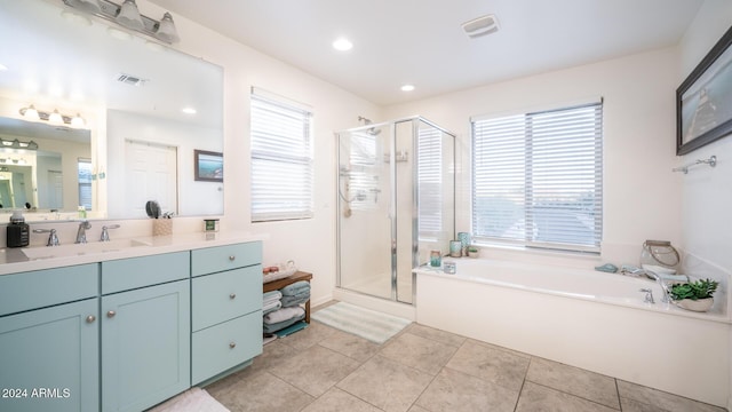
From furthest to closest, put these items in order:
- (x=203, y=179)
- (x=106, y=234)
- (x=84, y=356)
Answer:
(x=203, y=179) > (x=106, y=234) > (x=84, y=356)

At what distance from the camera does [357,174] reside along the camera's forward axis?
3.45m

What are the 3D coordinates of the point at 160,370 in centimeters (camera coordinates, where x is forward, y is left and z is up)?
(155, 109, -87)

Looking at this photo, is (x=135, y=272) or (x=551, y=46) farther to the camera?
(x=551, y=46)

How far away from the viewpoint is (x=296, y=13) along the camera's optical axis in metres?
2.08

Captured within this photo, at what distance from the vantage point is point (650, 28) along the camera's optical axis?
2.25 metres

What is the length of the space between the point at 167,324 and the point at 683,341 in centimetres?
301

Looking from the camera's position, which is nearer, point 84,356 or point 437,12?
point 84,356

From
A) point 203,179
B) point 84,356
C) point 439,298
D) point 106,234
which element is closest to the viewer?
point 84,356

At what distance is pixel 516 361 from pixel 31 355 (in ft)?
8.84

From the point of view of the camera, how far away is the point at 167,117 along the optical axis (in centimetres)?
210

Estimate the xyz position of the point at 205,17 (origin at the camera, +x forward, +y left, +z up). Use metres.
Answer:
(2.13, 1.17, 1.37)

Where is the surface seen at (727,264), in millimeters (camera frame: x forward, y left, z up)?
(1702, -2109, -343)

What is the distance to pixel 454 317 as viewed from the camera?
2592mm

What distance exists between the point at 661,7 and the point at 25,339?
3.96 metres

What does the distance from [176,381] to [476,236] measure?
3150 mm

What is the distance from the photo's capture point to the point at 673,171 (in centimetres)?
241

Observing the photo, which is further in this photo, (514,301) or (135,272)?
(514,301)

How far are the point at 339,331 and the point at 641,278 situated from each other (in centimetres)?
263

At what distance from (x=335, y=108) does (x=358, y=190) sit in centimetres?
101

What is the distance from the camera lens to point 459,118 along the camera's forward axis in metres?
3.62

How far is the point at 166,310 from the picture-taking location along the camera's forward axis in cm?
157

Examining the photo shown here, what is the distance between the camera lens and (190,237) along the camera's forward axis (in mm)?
1923
